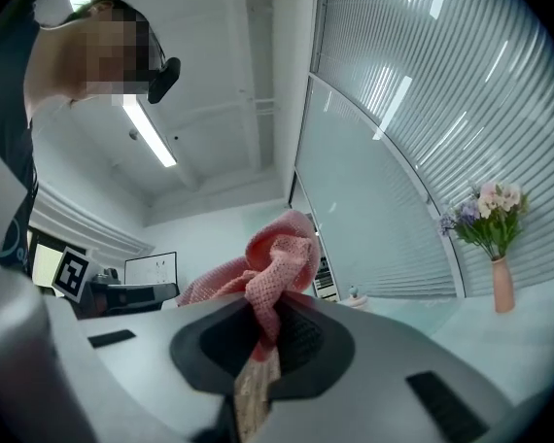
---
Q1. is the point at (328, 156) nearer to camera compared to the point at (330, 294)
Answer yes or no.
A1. Yes.

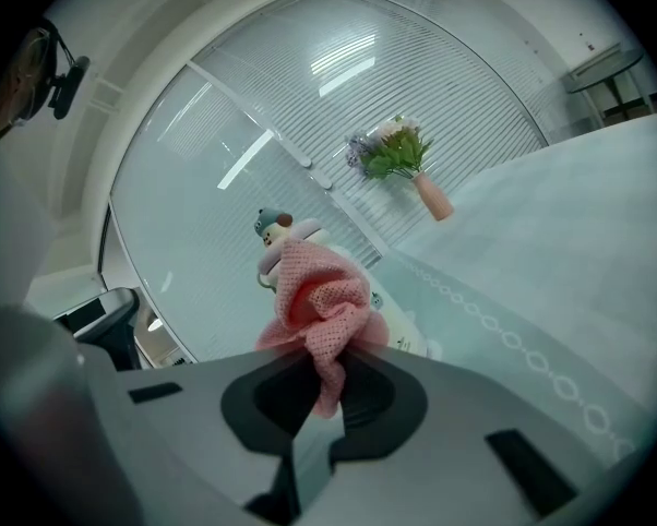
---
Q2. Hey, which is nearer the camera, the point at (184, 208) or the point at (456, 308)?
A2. The point at (456, 308).

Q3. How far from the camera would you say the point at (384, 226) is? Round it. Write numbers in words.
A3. Fifty centimetres.

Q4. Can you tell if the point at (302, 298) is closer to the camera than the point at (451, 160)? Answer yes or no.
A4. Yes.

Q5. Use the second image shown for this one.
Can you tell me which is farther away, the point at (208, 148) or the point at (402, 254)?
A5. The point at (208, 148).

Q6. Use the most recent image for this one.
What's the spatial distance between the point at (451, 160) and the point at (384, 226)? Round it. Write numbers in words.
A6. Thirty-three centimetres.

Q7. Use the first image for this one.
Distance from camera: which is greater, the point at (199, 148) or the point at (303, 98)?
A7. The point at (199, 148).

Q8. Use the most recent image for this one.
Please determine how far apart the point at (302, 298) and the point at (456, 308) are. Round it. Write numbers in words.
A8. Sixteen centimetres.

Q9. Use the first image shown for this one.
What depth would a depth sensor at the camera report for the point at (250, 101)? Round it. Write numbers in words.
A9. One hundred sixty-seven centimetres.

